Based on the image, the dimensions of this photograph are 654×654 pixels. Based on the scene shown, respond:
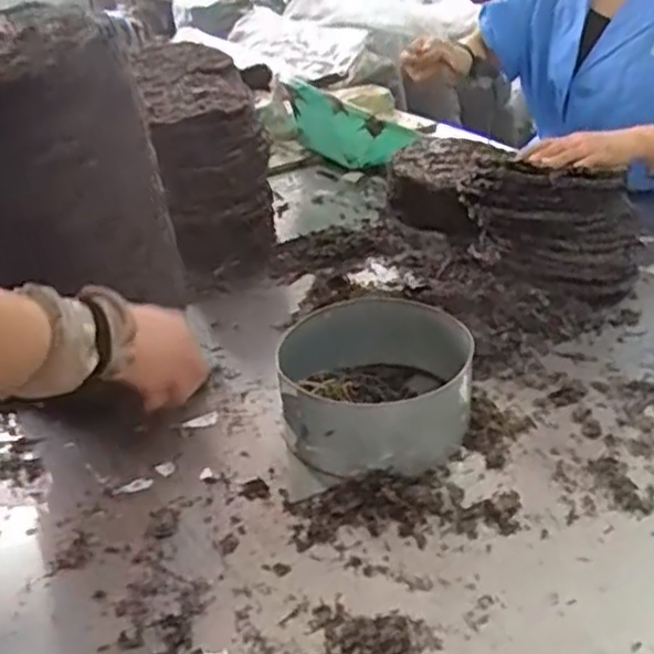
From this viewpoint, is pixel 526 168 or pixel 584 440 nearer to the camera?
pixel 584 440

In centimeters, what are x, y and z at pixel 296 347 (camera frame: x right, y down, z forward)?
(-3.3, 2.2, 83.7)

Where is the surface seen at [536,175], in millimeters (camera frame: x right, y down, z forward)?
(261, -190, 939)

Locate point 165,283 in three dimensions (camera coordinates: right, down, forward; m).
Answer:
(-0.181, -0.049, 0.855)

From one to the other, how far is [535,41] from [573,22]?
0.247ft

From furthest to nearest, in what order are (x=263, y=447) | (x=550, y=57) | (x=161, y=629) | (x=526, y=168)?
(x=550, y=57), (x=526, y=168), (x=263, y=447), (x=161, y=629)

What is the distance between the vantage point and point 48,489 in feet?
2.448

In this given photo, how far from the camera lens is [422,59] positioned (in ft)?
3.717

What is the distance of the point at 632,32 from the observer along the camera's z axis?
1210 mm

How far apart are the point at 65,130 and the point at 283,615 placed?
46.2 centimetres

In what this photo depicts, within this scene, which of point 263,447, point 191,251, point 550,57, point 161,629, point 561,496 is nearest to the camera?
point 161,629

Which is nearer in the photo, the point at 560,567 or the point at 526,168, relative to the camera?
the point at 560,567

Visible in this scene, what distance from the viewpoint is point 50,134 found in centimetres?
70.1

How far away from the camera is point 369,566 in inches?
25.01

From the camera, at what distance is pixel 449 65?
1.150m

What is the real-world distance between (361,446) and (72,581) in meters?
0.273

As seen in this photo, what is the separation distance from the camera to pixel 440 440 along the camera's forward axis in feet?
2.325

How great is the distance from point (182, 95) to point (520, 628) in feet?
2.783

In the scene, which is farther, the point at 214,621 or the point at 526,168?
the point at 526,168

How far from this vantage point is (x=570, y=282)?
3.155 ft

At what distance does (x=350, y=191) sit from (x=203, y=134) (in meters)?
0.375

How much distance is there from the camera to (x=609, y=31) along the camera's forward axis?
1227 millimetres

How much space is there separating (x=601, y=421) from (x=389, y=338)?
246mm
